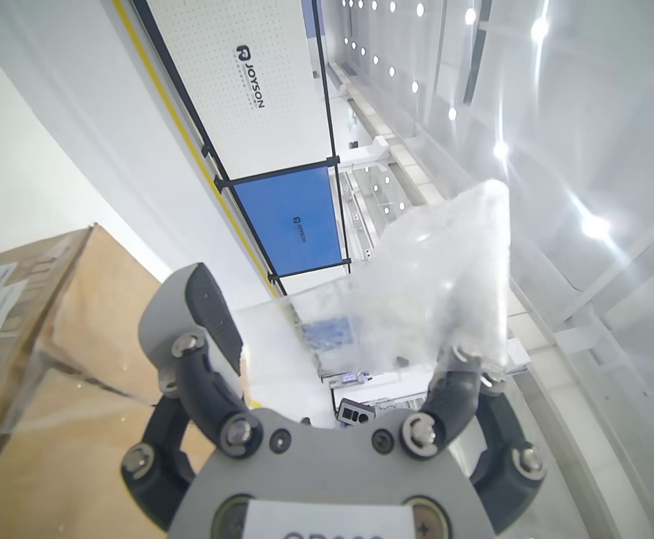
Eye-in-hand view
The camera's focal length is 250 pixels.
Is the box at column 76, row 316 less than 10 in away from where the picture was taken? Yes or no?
yes
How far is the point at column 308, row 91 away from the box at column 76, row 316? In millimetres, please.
Estimated: 2171 mm.
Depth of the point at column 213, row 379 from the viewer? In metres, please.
Depth: 0.074 m.
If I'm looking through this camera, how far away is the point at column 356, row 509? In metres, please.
Looks like 0.048 m.
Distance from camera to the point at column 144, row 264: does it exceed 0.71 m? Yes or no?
no
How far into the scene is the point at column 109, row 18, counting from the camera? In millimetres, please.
Depth: 1158 mm.
